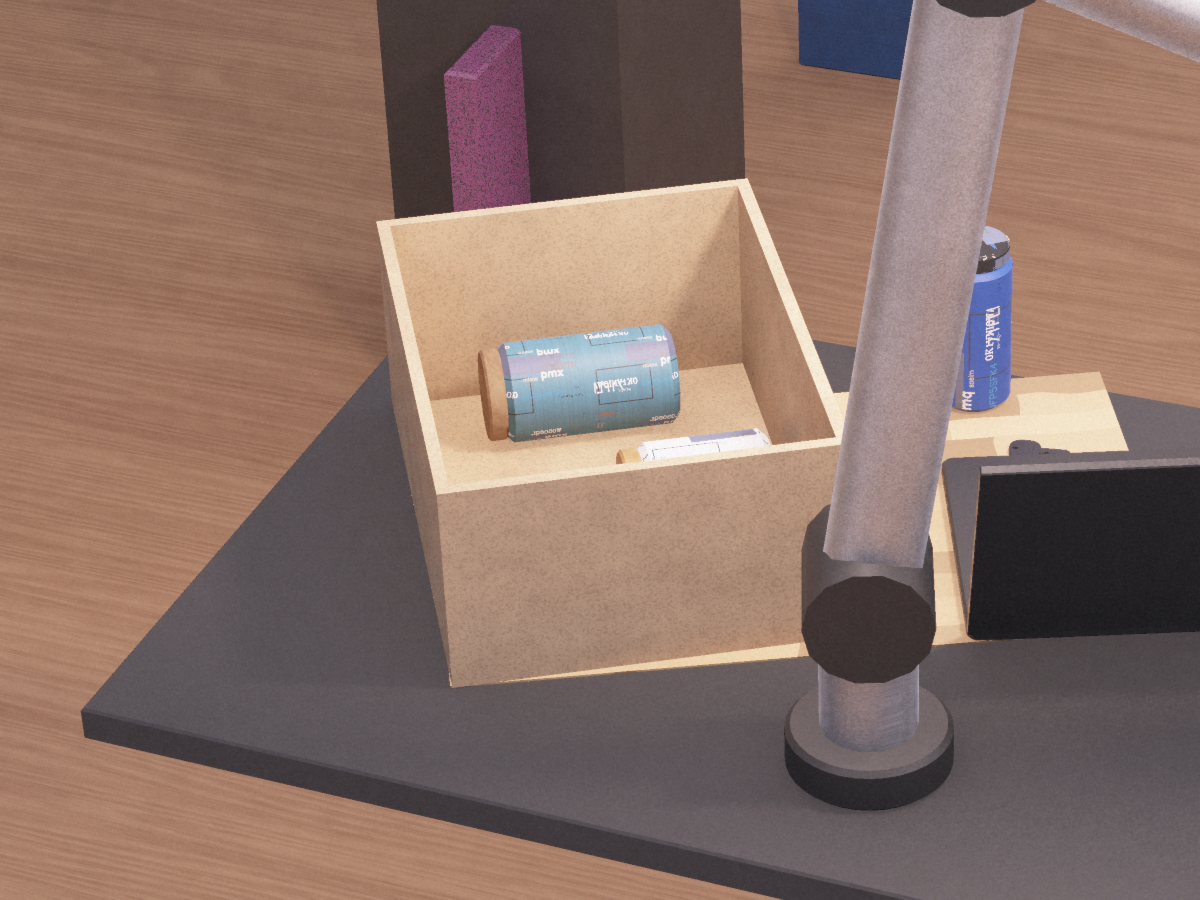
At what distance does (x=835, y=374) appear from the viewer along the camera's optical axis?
3116 millimetres

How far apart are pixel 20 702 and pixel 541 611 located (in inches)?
58.51

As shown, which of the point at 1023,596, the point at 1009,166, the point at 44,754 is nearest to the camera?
the point at 1023,596

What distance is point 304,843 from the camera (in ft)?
12.737

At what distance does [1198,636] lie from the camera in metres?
2.789

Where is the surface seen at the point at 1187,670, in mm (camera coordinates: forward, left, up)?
(2755, -426, -160)

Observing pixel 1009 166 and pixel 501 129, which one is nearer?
pixel 501 129

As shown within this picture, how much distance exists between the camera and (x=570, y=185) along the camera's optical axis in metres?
4.332

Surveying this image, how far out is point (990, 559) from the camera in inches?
106.46

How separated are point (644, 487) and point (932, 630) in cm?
26.1

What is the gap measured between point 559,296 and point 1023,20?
95.63 inches

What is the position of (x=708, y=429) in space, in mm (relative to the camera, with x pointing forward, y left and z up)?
(3046, -87, 16)

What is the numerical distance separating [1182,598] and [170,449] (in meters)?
2.000

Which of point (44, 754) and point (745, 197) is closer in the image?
point (745, 197)

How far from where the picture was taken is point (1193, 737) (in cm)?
268.9

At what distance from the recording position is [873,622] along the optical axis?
8.385 feet

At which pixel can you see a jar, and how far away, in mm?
(579, 384), 2996 mm

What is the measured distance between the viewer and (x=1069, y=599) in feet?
9.026
